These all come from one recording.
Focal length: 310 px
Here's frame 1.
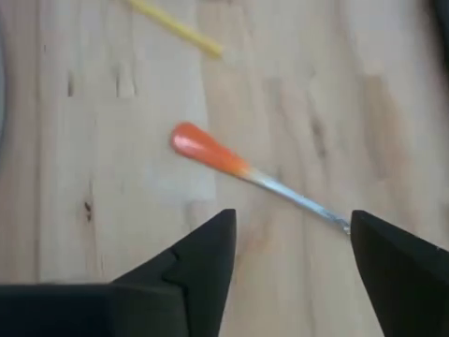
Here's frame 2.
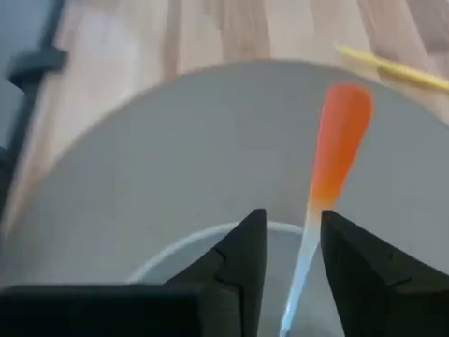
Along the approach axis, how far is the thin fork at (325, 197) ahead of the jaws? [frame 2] 97 mm in the pointing direction.
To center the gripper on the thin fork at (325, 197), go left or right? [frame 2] Pretty sure it's right.
